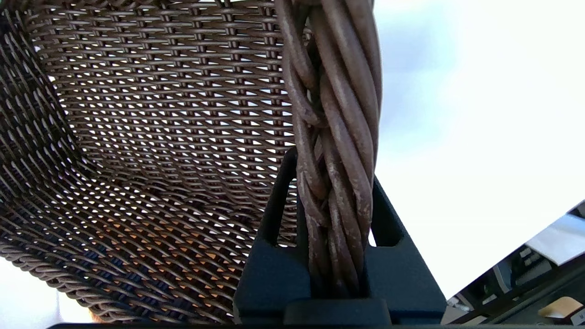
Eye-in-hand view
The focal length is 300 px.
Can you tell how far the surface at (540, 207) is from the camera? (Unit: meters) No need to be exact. 0.25 m
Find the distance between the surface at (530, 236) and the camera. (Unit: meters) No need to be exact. 0.26 m
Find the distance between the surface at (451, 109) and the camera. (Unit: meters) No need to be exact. 0.26 m
